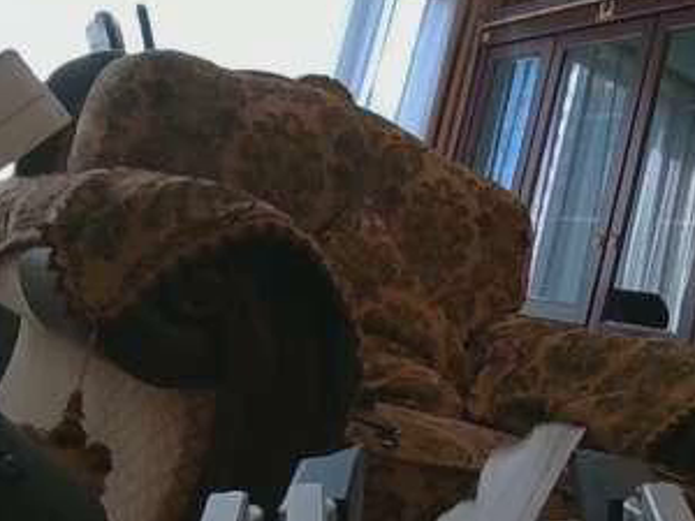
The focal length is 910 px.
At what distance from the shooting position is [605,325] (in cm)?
286.4

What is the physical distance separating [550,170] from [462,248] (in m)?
1.669

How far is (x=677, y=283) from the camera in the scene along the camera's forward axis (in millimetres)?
2704

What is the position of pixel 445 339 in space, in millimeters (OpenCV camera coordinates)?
(181, 144, 1644)

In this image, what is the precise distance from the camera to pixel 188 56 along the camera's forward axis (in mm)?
1512

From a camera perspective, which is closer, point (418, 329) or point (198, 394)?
point (198, 394)

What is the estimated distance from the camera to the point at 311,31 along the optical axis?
3668mm

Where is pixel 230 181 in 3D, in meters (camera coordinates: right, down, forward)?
(-0.187, -0.128, 1.497)

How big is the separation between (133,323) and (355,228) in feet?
2.563

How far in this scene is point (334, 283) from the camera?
0.914 meters

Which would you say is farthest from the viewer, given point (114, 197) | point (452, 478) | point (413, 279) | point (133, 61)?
point (413, 279)

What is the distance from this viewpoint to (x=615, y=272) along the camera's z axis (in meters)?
2.907

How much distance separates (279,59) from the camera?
355.5 centimetres

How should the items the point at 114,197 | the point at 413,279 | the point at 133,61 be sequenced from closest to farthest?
the point at 114,197
the point at 133,61
the point at 413,279

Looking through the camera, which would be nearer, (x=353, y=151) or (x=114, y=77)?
(x=114, y=77)

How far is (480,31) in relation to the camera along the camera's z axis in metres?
3.855

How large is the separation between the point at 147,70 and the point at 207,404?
70.3cm

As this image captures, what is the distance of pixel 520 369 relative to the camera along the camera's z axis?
5.358ft

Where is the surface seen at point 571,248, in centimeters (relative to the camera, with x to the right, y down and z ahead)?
(78.4, -4.1, 311.8)

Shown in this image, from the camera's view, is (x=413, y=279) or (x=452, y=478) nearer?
(x=452, y=478)

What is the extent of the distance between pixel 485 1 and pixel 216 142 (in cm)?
274.9

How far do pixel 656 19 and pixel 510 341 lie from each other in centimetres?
177.7

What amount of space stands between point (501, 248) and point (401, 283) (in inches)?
13.54
